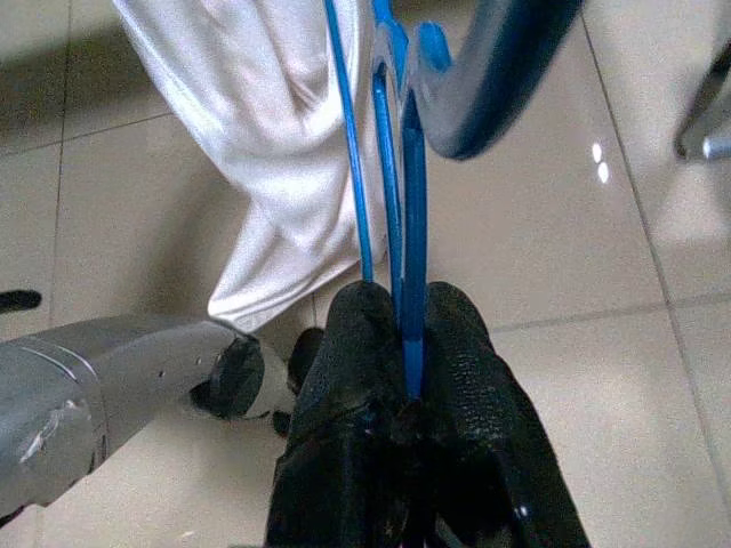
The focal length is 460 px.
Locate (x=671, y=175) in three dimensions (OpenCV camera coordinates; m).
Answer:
(0.475, -0.149, 0.708)

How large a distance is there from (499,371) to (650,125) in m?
0.834

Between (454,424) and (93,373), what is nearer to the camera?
(454,424)

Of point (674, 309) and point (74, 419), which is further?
point (674, 309)

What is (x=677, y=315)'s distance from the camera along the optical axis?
0.662m

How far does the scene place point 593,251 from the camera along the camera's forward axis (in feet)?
2.307

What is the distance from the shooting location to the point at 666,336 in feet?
2.161

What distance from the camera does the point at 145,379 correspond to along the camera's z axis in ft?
1.004

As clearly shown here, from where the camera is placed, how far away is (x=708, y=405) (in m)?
0.630

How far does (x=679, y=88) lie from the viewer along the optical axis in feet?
2.421

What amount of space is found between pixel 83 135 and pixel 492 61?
112.3cm

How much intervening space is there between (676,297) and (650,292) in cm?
3.5

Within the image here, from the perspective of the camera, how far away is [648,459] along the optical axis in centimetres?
63.0

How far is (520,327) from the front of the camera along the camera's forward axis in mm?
698

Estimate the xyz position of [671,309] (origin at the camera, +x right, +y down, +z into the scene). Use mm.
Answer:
(446, 55, 665)

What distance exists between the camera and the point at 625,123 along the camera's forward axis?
0.740m

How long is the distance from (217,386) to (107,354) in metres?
0.121

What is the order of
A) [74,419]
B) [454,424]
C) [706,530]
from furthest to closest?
[706,530] > [74,419] > [454,424]

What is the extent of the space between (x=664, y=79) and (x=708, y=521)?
0.653 meters

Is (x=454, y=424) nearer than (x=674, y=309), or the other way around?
(x=454, y=424)

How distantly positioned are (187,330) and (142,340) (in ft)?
0.176

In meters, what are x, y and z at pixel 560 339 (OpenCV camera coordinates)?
(0.292, 0.100, 0.684)

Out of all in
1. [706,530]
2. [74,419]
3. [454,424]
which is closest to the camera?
[454,424]
